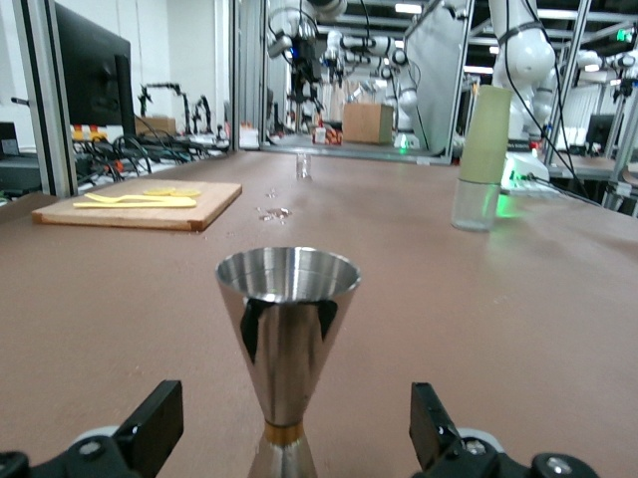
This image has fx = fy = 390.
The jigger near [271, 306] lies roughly 2 in from the fingertips.
